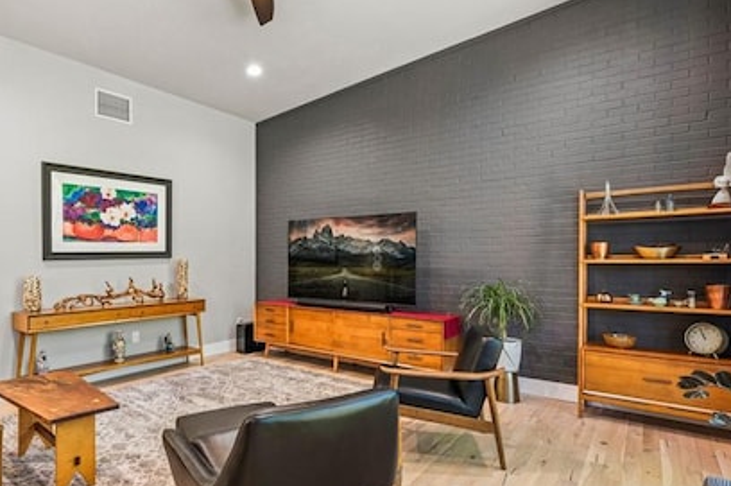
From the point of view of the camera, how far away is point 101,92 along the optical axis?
4297mm

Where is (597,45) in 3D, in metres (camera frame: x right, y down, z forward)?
(1.90, -1.65, 4.18)

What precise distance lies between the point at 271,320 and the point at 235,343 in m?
0.83

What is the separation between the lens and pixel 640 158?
3.98 meters

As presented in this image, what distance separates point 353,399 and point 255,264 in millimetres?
5063

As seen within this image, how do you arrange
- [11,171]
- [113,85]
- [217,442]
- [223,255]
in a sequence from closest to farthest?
[217,442]
[11,171]
[113,85]
[223,255]

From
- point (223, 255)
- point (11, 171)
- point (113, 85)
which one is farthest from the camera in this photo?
point (223, 255)

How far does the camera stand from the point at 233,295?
5.78 meters

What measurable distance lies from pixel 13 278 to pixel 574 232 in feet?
16.3

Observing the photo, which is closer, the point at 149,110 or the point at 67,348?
the point at 67,348

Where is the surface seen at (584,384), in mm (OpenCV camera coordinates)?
(1665, 1117, 3735)

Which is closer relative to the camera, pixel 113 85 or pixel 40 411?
pixel 40 411

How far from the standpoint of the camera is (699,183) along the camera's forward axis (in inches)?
144

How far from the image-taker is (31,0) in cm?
314

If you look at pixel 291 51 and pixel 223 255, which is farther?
pixel 223 255

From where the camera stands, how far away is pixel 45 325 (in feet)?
11.4

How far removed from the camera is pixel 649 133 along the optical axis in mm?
3960

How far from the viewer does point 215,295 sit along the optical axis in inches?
217

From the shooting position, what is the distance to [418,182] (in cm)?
499

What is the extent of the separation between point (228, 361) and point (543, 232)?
11.9 ft

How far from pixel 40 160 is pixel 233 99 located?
2.32m

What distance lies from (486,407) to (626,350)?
1128 mm

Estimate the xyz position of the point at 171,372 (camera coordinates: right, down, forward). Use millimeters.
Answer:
(-2109, 1389, 4468)
